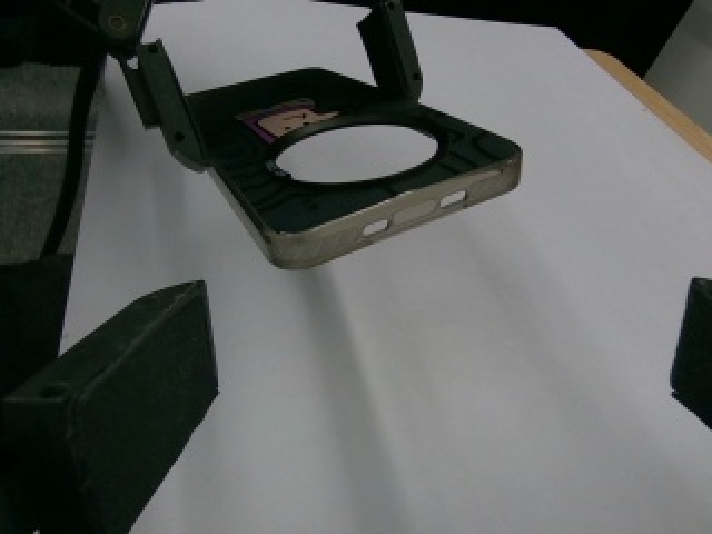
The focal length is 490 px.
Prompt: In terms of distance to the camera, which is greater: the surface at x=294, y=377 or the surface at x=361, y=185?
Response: the surface at x=294, y=377

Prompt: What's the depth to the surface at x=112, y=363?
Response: 2.6 inches

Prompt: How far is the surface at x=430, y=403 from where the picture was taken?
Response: 8.4 inches

